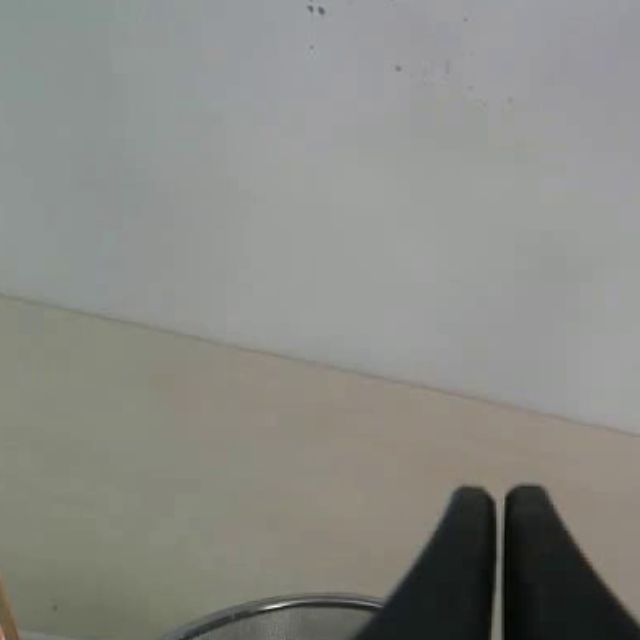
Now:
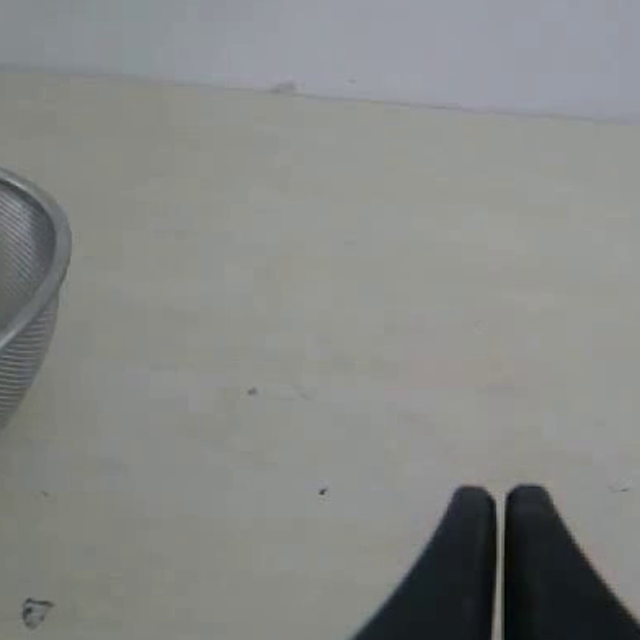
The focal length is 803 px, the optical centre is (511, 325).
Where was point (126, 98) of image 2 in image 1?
[526, 447]
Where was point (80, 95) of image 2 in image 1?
[486, 440]
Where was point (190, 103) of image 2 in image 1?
[584, 458]
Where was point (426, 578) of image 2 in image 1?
on the gripper
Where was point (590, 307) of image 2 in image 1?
out of view
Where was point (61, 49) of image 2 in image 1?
[472, 392]
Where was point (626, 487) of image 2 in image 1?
out of view
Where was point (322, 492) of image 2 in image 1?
out of view
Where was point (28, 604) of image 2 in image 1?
out of view
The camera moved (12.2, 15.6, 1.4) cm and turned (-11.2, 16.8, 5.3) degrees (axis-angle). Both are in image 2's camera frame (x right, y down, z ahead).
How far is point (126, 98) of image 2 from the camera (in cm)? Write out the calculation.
Same point in image 1: (526, 447)
Lens distortion: small
Corrected for the turn = (526, 447) rotated by (11.2, -16.8, -5.3) degrees = (290, 299)
Shift in y = 299 - 98 = 201 px
Pixels from centre = 299 - 325 = -26 px
Depth = (focal length * move down - pixels from centre * move ahead) / shift = (803 * 15.6 - (-26) * 1.4) / 201 = (12526.8 - (-36.4)) / 201 = 12563.2 / 201 = 62.5 cm
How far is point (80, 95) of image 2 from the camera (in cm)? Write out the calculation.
Same point in image 1: (486, 440)
Lens distortion: small
Corrected for the turn = (486, 440) rotated by (11.2, -16.8, -5.3) degrees = (246, 296)
Shift in y = 296 - 95 = 201 px
Pixels from centre = 296 - 325 = -29 px
Depth = (focal length * move down - pixels from centre * move ahead) / shift = (803 * 15.6 - (-29) * 1.4) / 201 = (12526.8 - (-40.6)) / 201 = 12567.4 / 201 = 62.5 cm
